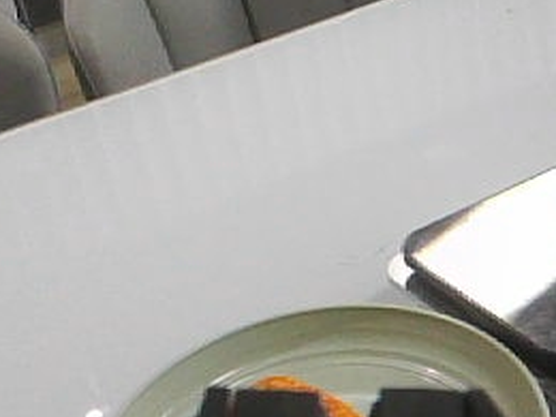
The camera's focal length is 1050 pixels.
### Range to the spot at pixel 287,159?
75.9 centimetres

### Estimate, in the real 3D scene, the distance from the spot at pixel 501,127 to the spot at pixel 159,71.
56.3 centimetres

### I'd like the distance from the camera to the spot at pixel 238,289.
61.6 centimetres

